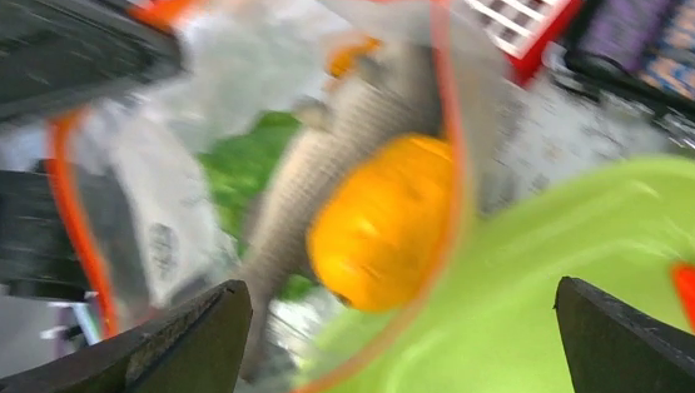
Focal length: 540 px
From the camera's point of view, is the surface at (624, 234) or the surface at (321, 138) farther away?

surface at (624, 234)

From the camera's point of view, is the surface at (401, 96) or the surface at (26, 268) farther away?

surface at (26, 268)

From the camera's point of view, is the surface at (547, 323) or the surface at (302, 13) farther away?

surface at (302, 13)

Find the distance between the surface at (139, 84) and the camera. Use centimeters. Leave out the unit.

17.8

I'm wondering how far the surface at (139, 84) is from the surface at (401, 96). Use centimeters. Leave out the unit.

13.0

